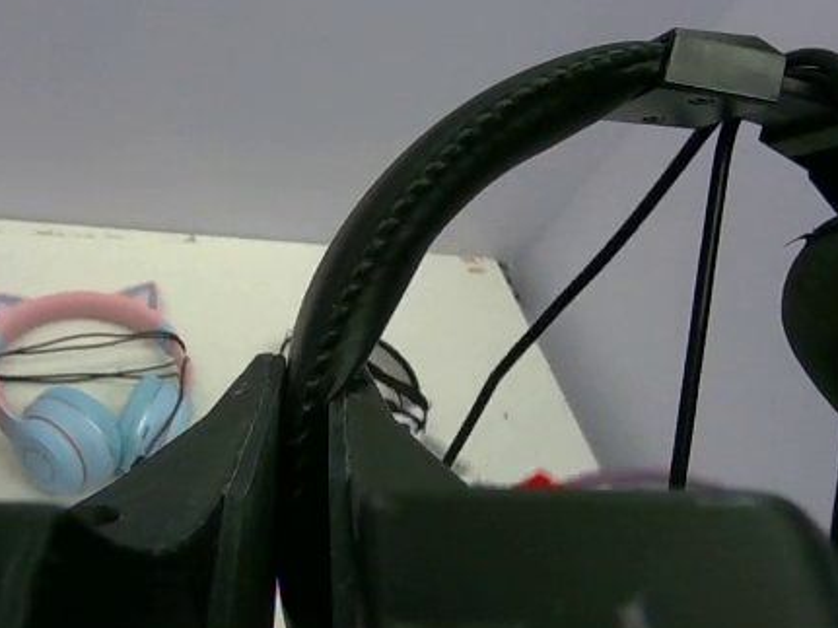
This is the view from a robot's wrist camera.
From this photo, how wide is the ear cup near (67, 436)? Probably around 79 millimetres.
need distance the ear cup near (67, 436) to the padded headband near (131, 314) It's about 183 millimetres.
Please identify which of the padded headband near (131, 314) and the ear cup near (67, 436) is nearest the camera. The ear cup is the nearer one.
